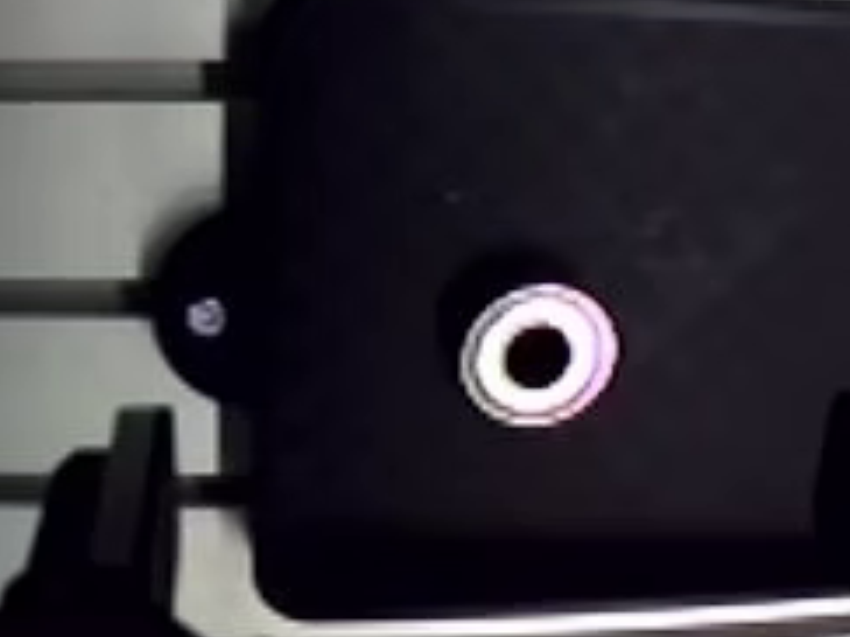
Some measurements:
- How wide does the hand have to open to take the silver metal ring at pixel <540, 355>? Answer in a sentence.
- The breadth of the silver metal ring at pixel <540, 355> is about 3.6 cm.
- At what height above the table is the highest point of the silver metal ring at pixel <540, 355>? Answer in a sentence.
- Measured up from the table, the highest point of the silver metal ring at pixel <540, 355> is at 1.6 cm.
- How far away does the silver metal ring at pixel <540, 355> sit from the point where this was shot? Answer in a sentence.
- The silver metal ring at pixel <540, 355> sits 30.0 cm from the camera.
